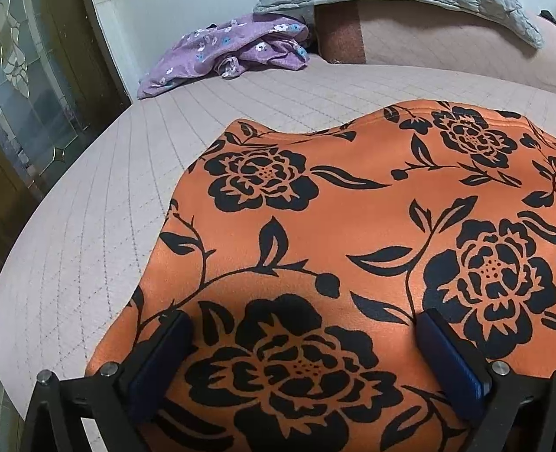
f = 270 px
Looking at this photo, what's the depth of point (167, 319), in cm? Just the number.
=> 9.8
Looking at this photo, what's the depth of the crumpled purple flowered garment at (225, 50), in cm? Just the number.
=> 44.6
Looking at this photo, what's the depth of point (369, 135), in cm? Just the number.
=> 18.6
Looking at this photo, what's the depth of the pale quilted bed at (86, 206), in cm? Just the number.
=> 28.5
